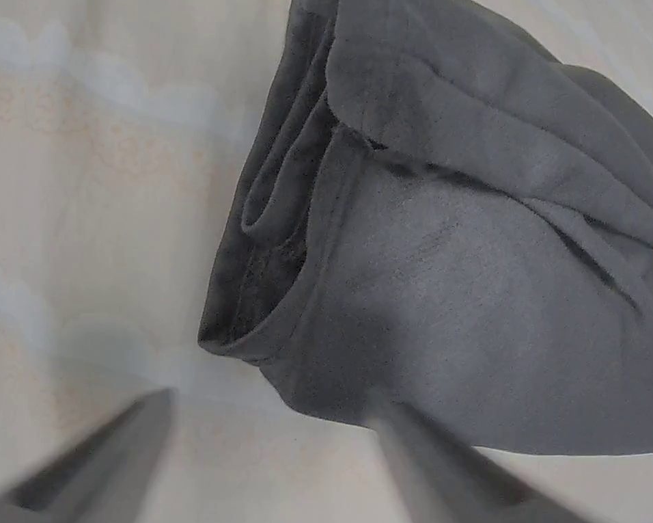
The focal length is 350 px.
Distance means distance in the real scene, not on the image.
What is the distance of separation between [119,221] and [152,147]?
0.025 metres

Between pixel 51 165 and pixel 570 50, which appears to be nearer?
pixel 51 165

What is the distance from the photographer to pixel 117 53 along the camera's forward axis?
0.294 feet

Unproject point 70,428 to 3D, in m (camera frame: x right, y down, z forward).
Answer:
(-0.075, 0.053, 0.085)

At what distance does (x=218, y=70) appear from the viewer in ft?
0.332

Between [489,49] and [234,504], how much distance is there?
159mm

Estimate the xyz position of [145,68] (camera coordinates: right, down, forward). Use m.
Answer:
(-0.057, -0.061, 0.093)

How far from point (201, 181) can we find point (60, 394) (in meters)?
0.078

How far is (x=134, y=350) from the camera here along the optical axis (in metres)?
0.093

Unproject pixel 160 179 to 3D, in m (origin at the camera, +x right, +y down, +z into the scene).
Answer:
(-0.049, -0.024, 0.095)

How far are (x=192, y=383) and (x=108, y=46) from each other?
0.112 m

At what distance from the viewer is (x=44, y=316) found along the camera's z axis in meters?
0.083

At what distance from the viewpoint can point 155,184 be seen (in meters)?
0.095

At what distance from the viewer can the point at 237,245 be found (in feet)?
0.330

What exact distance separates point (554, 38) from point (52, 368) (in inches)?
10.88

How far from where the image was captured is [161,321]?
0.096m

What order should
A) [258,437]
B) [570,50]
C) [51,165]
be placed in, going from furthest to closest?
[570,50]
[258,437]
[51,165]

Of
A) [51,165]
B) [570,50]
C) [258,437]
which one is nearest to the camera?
[51,165]

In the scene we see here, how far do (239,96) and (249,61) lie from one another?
0.014 m

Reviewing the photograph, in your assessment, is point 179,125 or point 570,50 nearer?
point 179,125

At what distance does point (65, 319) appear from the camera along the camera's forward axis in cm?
8.6

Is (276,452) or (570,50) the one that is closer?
(276,452)

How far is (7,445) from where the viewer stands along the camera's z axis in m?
0.078
